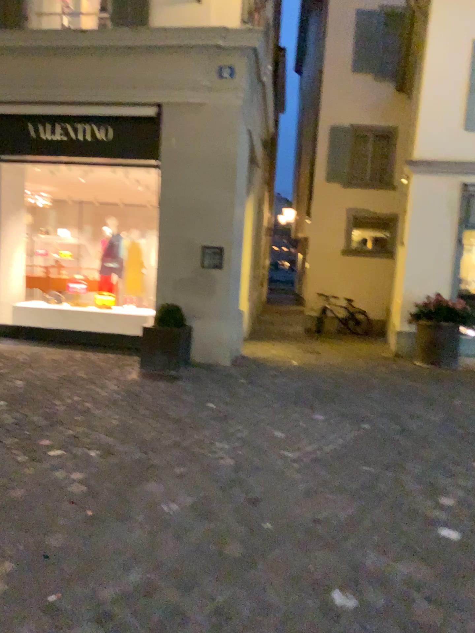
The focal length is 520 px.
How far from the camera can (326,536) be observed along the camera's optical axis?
2438 millimetres

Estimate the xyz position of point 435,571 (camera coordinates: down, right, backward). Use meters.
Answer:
(1.12, 0.85, -2.21)

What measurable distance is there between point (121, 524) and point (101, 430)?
131 centimetres

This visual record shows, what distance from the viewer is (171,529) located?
2432mm

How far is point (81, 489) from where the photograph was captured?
2.78 meters

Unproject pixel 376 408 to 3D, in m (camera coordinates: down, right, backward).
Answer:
(0.91, 1.28, -4.78)

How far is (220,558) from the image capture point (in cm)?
222

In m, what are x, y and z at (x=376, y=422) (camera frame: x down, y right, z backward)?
(0.94, 1.16, -4.30)

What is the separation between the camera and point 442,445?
388cm

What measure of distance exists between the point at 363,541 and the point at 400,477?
875 millimetres

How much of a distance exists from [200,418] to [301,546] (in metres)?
1.86

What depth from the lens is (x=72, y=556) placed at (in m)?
2.18

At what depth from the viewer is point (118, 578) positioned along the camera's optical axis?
2051mm

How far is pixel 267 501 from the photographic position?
8.98 feet

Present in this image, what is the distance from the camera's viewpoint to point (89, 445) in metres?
3.40
